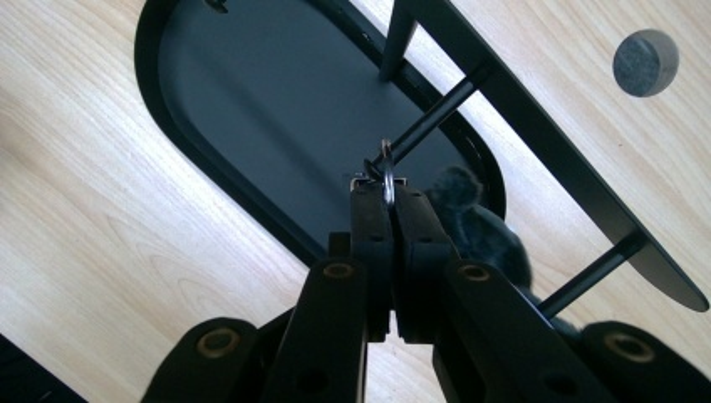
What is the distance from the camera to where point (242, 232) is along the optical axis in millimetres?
294

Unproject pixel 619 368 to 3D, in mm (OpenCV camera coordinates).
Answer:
(38, 24, 52)

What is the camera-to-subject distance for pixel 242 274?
298 mm

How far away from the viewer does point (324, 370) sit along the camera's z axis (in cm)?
4.9

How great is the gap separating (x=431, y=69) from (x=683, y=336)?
31.0 cm

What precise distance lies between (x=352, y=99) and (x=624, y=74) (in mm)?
212

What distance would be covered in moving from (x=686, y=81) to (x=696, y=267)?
0.15 meters

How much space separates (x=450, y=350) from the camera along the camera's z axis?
0.07 metres

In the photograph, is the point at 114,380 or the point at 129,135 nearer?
the point at 129,135

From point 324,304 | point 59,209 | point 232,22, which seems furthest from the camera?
point 59,209

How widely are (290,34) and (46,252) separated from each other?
0.27 metres

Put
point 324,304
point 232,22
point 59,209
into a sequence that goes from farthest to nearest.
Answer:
point 59,209 → point 232,22 → point 324,304

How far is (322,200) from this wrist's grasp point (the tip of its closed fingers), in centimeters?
18.0

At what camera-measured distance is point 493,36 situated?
0.28 meters

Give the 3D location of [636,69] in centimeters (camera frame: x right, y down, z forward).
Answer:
(21.9, -10.2, 28.1)

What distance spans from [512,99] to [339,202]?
0.20m

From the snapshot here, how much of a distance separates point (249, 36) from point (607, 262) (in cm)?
26.7

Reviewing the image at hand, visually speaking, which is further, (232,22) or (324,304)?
(232,22)

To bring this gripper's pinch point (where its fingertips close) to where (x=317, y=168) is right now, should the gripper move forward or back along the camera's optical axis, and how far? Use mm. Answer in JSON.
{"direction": "forward", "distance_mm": 174}

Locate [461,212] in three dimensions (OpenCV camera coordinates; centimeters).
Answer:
(4.3, 0.4, 14.6)

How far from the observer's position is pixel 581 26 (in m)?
0.28

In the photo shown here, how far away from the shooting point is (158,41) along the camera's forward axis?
273 mm

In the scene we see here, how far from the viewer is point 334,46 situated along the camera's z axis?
0.27 metres

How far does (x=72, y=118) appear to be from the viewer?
28.2 cm

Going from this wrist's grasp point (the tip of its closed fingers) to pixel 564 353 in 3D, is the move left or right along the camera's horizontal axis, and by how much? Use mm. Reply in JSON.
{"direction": "right", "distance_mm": 21}

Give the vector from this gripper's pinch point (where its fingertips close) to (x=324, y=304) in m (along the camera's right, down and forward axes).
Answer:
(-0.014, 0.011, -0.050)

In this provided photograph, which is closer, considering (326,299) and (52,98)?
(326,299)
